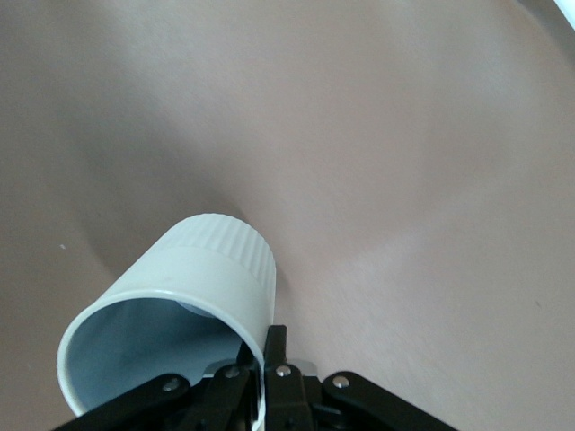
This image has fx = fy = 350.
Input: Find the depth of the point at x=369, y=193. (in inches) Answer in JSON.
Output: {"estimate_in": 10.3}
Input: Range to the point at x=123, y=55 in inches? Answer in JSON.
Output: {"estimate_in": 10.0}
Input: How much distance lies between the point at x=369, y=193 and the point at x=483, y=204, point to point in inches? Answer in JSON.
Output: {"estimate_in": 3.6}
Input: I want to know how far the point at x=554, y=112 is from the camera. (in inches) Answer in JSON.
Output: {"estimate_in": 10.7}
